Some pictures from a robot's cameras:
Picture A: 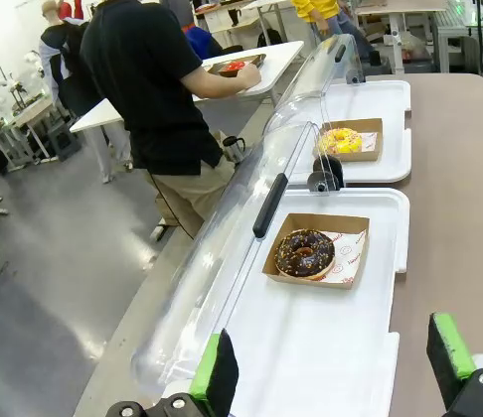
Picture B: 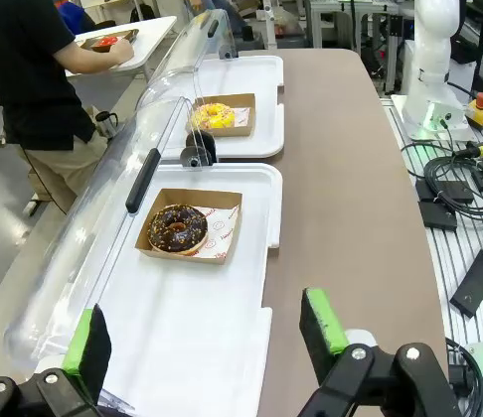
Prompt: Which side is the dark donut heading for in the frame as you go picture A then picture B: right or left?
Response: left

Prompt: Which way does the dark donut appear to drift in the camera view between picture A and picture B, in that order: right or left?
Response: left

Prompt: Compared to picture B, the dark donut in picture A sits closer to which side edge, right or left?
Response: right

